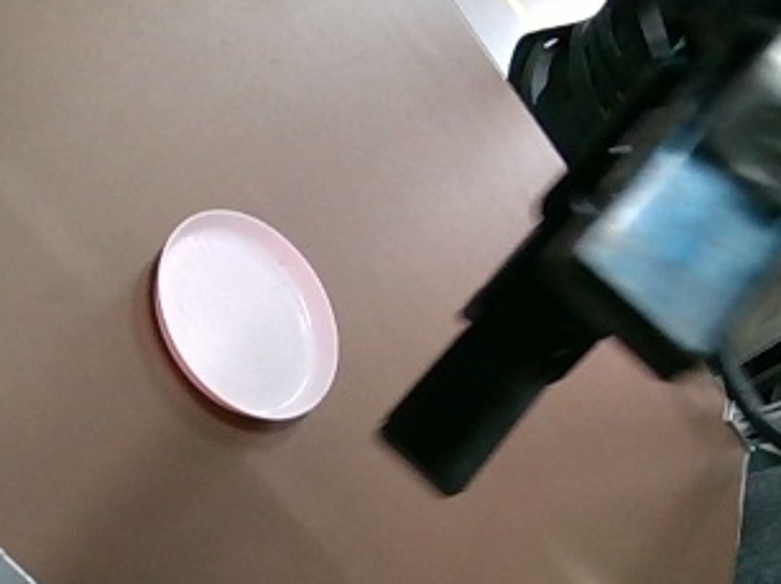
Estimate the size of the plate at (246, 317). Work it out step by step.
Actual size ~ 18.9 cm
Opposite edges: (195, 215), (295, 416)
Size in the image = sqrt((295 - 195)**2 + (416 - 215)**2) = 225 px
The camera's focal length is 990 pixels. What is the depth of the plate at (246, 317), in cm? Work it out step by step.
Distance from the camera = focal length * actual size / size in the image = 990 * 18.9 / 225 = 83.2 cm
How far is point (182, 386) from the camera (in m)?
0.78
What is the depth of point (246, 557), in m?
0.76
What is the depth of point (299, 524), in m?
0.81
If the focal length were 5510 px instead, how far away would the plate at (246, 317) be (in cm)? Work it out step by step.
Distance from the camera = focal length * actual size / size in the image = 5510 * 18.9 / 225 = 462.8 cm
